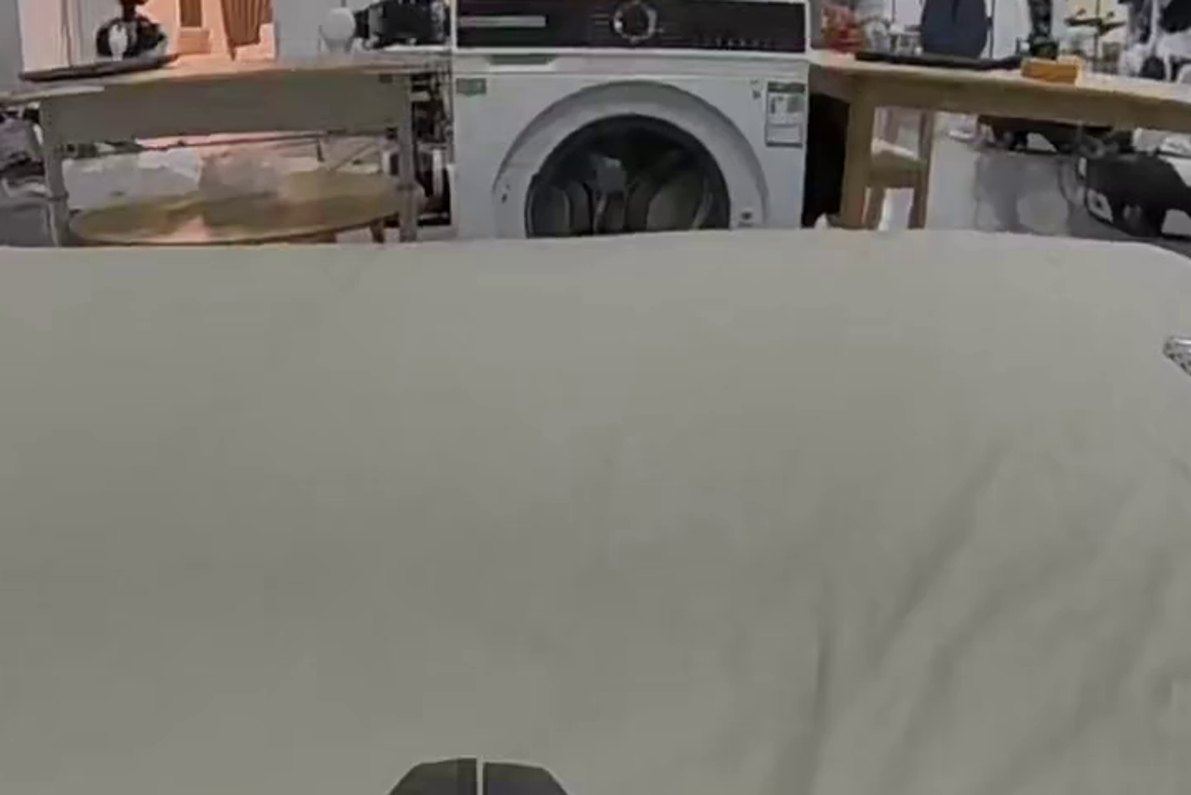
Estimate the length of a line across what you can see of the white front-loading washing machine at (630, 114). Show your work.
True size ≈ 57.9 cm
Edge pixels: (453, 114), (806, 114)
Size in the image = 806 − 453 = 353 px
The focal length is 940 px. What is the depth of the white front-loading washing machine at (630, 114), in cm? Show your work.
Distance = focal length × true size ÷ size in the image = 940 × 57.9 ÷ 353 = 154.2 cm
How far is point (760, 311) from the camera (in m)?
0.77
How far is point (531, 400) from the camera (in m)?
0.61
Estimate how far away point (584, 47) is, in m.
1.44
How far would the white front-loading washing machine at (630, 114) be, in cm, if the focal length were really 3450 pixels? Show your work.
Distance = focal length × true size ÷ size in the image = 3450 × 57.9 ÷ 353 = 565.9 cm
